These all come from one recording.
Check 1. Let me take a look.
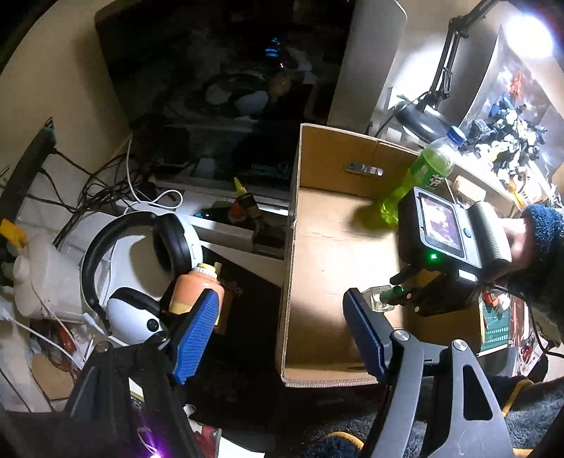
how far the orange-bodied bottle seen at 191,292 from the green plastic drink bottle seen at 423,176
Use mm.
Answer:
387 millimetres.
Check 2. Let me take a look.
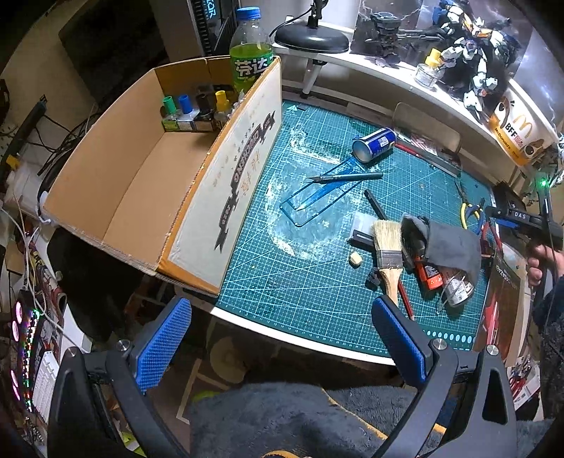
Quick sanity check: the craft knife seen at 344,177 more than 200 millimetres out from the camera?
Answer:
Yes.
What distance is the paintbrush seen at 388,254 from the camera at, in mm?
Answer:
285 millimetres.
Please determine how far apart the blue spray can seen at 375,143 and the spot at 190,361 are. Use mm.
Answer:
1141 millimetres.
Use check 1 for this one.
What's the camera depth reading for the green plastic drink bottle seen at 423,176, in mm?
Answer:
298 millimetres.
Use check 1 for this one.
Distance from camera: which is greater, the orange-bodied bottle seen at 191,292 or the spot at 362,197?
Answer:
The spot at 362,197.
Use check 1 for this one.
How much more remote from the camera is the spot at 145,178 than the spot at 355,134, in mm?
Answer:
226 millimetres.
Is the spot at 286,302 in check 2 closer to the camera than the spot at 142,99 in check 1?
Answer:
Yes.
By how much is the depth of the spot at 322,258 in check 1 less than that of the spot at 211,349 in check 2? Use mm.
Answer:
537 millimetres.
